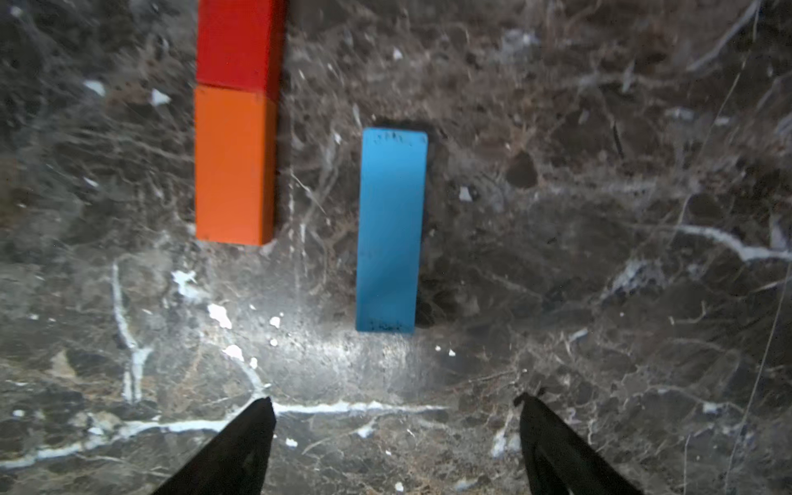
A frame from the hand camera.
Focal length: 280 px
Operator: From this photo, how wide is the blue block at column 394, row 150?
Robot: 2.8 cm
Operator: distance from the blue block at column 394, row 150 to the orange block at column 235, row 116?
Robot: 6.9 cm
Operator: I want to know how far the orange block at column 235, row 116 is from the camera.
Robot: 11.7 cm
